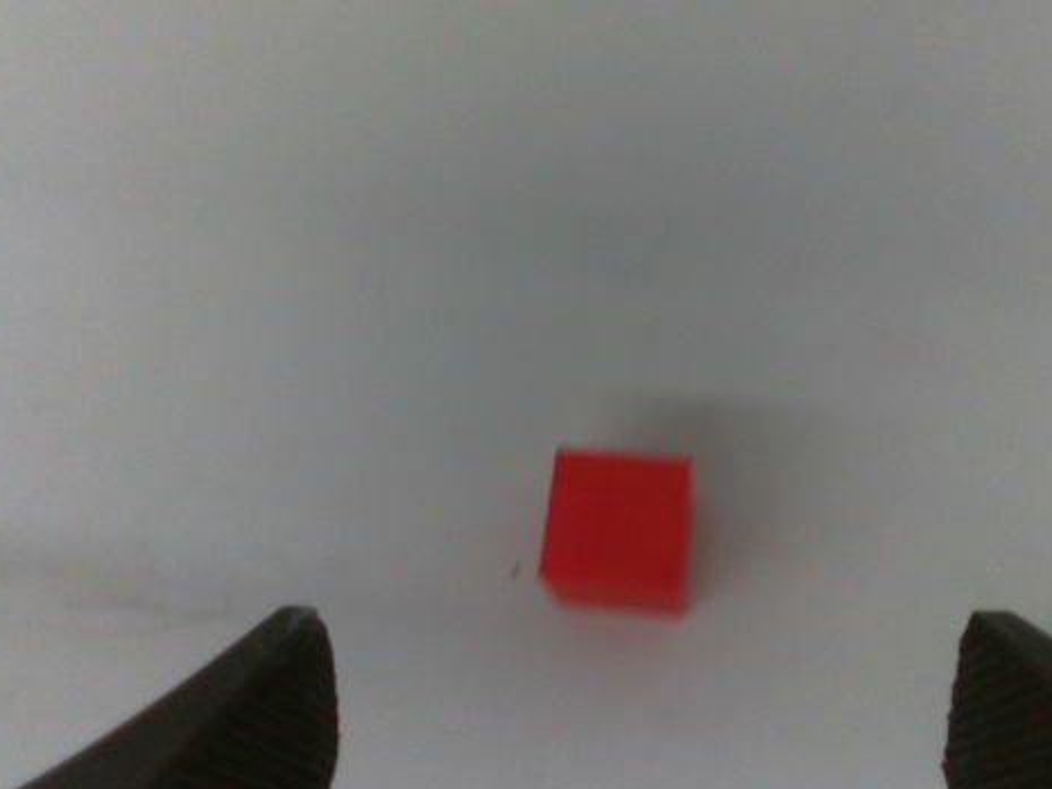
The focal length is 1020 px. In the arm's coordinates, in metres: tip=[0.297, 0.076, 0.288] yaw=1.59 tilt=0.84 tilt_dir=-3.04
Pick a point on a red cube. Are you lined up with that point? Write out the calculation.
Red cube: at (616, 539)
Where the gripper would land if it went straight down: below the picture
Gap right in the picture ~ -0.016 m
Gap up in the picture ~ 0.102 m
Picture right, in the arm's axes = (cos(yaw), sin(yaw)) = (cos(1.59), sin(1.59)) = (-0.019, 1.000)
Picture up, in the arm's axes = (-sin(yaw), cos(yaw)) = (-1.000, -0.019)
Move = gap right * picture right + gap up * picture up = -0.016 * (-0.019, 1.000) + 0.102 * (-1.000, -0.019) = (-0.102, -0.018) m
Goal = tip + move = (0.297, 0.076) + (-0.102, -0.018) = (0.195, 0.058) m
Length of the move = sqrt((-0.102)**2 + (-0.018)**2) = 0.104 m
Lined up (within 0.02 m)? 0.104 >= 0.02, so no
